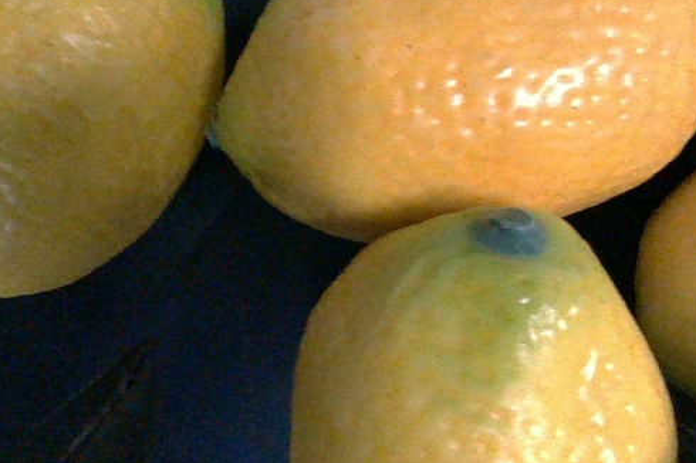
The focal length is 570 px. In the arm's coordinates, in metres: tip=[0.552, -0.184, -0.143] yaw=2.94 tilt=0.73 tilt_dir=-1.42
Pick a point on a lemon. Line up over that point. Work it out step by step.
Lemon: at (487, 415)
Going straight down, the gripper lands at: (374, 363)
Offset right in the picture ≈ 0.020 m
Offset up in the picture ≈ -0.003 m
Picture right, in the arm's axes = (cos(yaw), sin(yaw)) = (cos(2.94), sin(2.94)) = (-0.980, 0.200)
Picture up, in the arm's axes = (-sin(yaw), cos(yaw)) = (-0.200, -0.980)
Move = offset right × picture right + offset up × picture up = 0.020 × (-0.980, 0.200) + (-0.003) × (-0.200, -0.980) = (-0.019, 0.007) m
Goal = tip + move = (0.552, -0.184) + (-0.019, 0.007) = (0.533, -0.177) m
Distance to move = √((-0.019)² + 0.007²) = 0.02025 m
Lined up already (within 0.02 m)? 0.02025 ≥ 0.02, so no
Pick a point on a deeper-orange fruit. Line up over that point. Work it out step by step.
Deeper-orange fruit: at (472, 60)
Going straight down, the gripper lands at: (374, 363)
Offset right in the picture ≈ 0.019 m
Offset up in the picture ≈ 0.041 m
Picture right, in the arm's axes = (cos(yaw), sin(yaw)) = (cos(2.94), sin(2.94)) = (-0.980, 0.200)
Picture up, in the arm's axes = (-sin(yaw), cos(yaw)) = (-0.200, -0.980)
Move = offset right × picture right + offset up × picture up = 0.019 × (-0.980, 0.200) + 0.041 × (-0.200, -0.980) = (-0.027, -0.036) m
Goal = tip + move = (0.552, -0.184) + (-0.027, -0.036) = (0.525, -0.220) m
Distance to move = √((-0.027)² + (-0.036)²) = 0.045 m
Lined up already (within 0.02 m)? 0.045 ≥ 0.02, so no
